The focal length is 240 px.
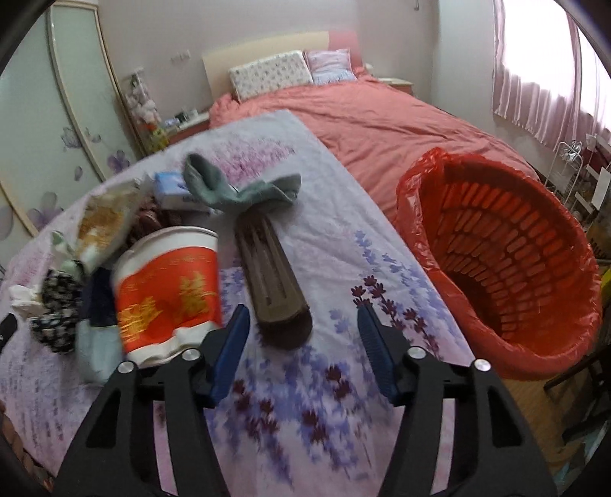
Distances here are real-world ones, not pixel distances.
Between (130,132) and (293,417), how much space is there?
2504 millimetres

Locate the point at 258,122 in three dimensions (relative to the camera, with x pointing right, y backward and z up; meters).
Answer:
(-0.086, -0.385, 0.235)

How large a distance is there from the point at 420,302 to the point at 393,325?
0.072 feet

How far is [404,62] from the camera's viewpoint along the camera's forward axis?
1.878 meters

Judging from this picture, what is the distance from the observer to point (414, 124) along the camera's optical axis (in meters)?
0.925

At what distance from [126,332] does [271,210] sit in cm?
14.8

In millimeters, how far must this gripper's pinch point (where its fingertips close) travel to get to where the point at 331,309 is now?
15

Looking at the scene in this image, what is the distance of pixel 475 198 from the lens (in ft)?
0.885

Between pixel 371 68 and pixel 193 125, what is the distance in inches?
71.86

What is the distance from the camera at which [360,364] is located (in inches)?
4.35

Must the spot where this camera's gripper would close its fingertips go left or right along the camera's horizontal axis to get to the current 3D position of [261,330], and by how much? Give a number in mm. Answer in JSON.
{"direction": "left", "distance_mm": 27}

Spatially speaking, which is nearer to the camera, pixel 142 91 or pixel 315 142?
pixel 315 142

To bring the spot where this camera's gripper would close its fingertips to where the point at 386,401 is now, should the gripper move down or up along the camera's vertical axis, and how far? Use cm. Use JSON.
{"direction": "down", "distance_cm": 3.9}

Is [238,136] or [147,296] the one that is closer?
[147,296]

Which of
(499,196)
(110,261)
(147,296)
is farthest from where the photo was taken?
(499,196)

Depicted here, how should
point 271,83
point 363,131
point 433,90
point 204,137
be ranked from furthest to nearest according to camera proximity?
point 433,90
point 271,83
point 363,131
point 204,137

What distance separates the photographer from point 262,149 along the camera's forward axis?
0.293m

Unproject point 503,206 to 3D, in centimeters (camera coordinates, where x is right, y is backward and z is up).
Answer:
(29.1, -25.0, 6.3)

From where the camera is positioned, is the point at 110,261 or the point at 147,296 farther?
the point at 110,261

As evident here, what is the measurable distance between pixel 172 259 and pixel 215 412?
0.305 feet

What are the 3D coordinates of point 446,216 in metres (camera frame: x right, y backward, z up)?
(0.201, -0.291, 0.047)

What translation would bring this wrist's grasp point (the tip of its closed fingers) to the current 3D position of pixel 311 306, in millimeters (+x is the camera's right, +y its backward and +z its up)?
(3, -9, 3)

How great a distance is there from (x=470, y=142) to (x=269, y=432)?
45.42 inches

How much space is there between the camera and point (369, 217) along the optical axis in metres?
0.178

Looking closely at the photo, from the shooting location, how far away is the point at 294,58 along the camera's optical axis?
5.044 ft

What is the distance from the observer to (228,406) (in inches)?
4.05

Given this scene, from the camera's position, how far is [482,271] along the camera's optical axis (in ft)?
1.086
